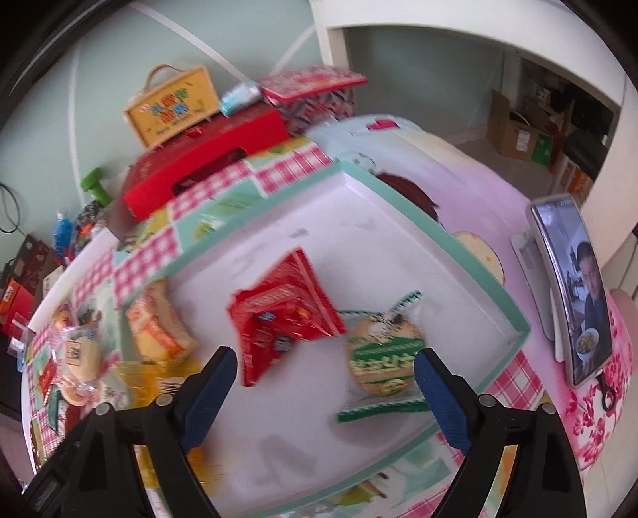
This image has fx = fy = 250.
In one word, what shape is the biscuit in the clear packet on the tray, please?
Round
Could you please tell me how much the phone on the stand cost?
I can't tell from the photo how much the phone cost.
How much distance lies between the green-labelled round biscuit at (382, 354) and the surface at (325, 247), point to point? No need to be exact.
Roughly 111 mm
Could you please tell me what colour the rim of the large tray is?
Teal green
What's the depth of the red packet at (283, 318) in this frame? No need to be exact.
Roughly 138 mm
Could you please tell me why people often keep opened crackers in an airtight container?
It keeps out moisture, so the crackers stay crisp for longer.
